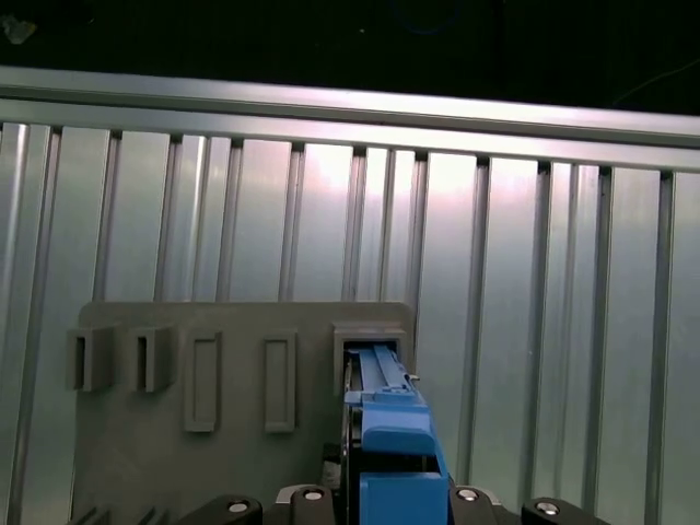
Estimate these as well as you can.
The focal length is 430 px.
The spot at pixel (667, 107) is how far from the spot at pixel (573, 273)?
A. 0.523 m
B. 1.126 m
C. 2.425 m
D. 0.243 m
B
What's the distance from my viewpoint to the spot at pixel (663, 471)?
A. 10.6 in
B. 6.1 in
A
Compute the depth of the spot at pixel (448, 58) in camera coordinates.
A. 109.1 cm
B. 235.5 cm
A
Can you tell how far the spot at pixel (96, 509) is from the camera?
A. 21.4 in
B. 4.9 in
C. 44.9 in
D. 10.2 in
D
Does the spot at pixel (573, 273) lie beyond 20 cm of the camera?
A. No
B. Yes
B
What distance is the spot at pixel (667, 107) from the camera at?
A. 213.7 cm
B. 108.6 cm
B
